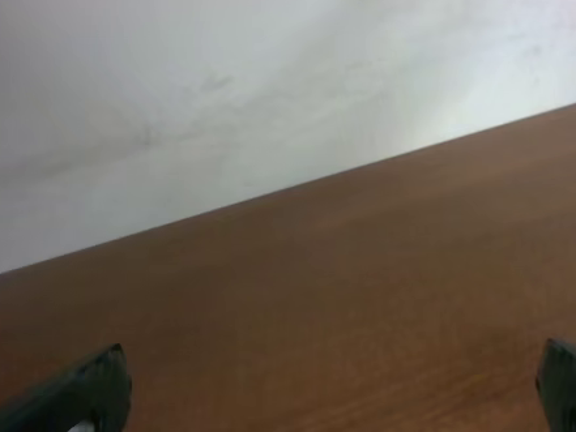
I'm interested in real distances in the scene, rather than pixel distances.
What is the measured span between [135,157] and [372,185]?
327mm

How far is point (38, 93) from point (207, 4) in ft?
0.778

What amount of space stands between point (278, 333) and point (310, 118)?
331 mm

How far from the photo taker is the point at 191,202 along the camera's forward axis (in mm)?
643

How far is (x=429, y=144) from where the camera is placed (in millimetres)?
627

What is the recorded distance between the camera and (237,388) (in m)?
0.334

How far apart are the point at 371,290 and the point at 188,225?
12.97 inches

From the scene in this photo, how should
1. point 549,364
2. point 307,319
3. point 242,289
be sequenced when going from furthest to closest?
point 242,289
point 307,319
point 549,364

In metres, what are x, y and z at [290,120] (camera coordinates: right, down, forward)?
(0.005, -0.133, 0.597)

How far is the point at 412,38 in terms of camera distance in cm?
55.6

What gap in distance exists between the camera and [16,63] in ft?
1.783

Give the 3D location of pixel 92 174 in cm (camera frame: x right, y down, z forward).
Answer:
(-26.6, -5.7, 61.2)

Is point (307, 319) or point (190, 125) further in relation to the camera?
point (190, 125)

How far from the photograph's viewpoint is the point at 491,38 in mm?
562

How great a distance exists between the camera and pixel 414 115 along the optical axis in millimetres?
605

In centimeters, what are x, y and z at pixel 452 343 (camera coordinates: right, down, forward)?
(12.2, 9.5, 30.3)

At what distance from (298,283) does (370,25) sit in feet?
1.162

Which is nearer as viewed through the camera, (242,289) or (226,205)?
(242,289)

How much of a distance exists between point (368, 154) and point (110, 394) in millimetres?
574

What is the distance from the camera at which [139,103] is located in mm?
574

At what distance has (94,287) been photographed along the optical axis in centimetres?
54.4

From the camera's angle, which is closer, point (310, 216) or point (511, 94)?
point (310, 216)

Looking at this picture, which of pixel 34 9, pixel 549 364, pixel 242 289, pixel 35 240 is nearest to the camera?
pixel 549 364
